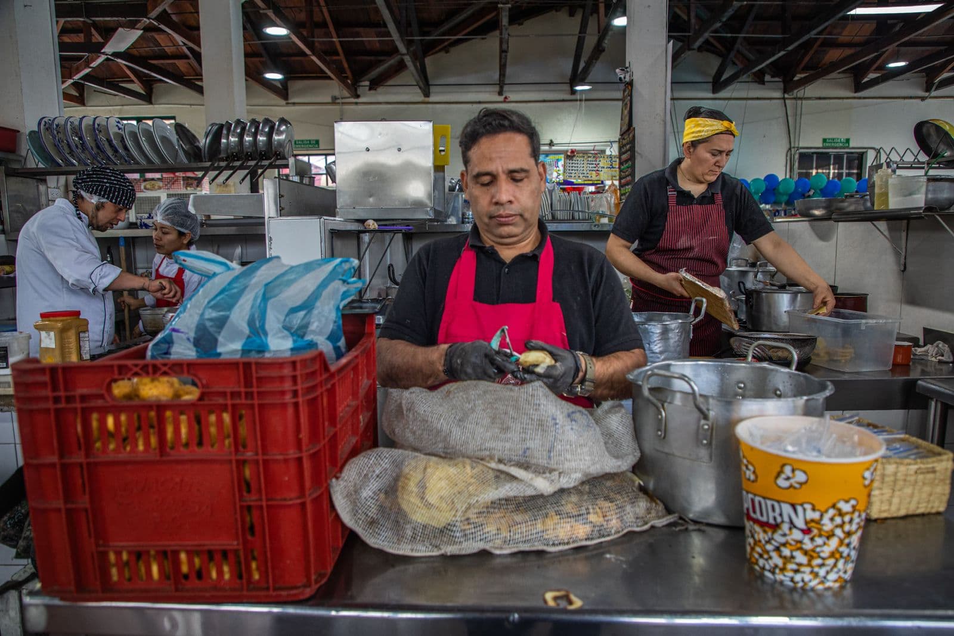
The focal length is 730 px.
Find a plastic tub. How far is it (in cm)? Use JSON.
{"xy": [848, 338], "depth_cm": 224.1}
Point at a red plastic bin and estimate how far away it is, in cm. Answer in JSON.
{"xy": [193, 472], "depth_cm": 90.6}
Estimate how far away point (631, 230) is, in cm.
268.0
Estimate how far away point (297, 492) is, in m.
0.906
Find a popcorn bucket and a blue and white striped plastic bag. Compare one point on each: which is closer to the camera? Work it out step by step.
Popcorn bucket: pixel (804, 498), depth ≈ 88.5 cm
Blue and white striped plastic bag: pixel (260, 309), depth ≈ 100.2 cm
Depths: 88.5 < 100.2
Closer to the camera: popcorn bucket
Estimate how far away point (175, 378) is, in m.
0.903
